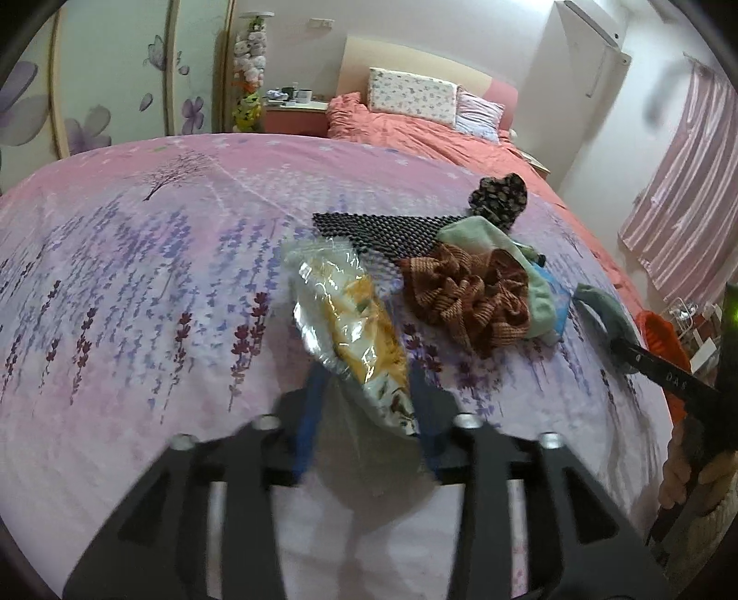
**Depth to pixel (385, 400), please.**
107 millimeters

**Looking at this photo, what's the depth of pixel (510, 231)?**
308 millimeters

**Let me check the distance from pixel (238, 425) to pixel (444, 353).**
127 millimeters

